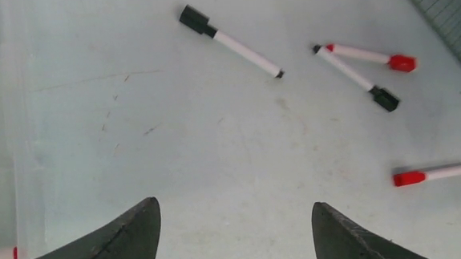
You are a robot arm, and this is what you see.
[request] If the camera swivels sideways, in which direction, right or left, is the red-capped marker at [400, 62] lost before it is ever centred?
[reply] left
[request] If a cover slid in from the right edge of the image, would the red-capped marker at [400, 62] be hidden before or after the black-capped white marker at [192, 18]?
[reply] before
